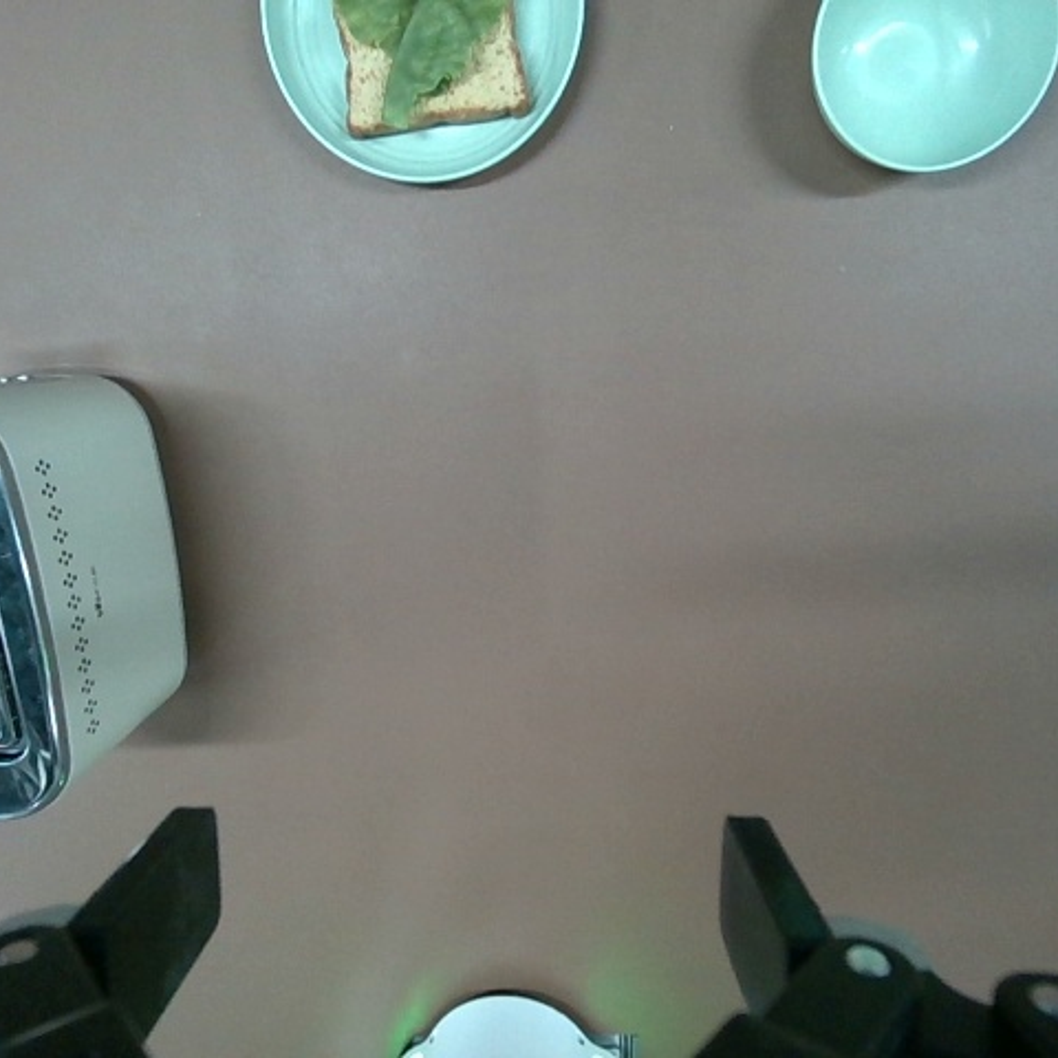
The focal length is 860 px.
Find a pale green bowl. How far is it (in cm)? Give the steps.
Position in the image: (926, 82)
Edge pixels: (814, 85), (1048, 85)
Size in the image = 1048 - 814 = 234 px
Real size ≈ 12.8 cm
Distance = focal length · real size / size in the image = 860 · 12.8 / 234 = 47.0 cm
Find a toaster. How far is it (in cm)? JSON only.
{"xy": [5, 505], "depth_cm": 45.1}
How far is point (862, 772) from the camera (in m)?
0.64
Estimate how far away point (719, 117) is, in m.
0.54
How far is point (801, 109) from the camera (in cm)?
53.5
